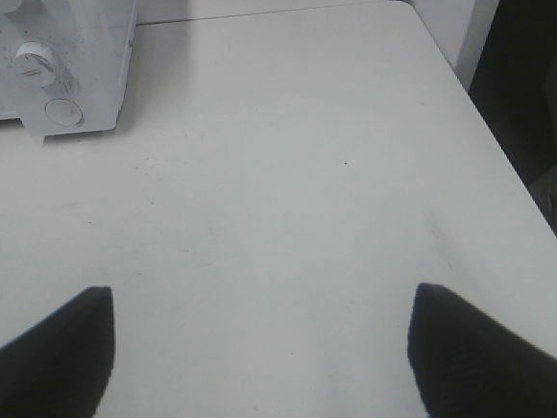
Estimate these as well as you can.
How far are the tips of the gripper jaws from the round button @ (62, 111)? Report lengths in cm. The gap between the jaw tips and the round button @ (62, 111) is about 44.3 centimeters.
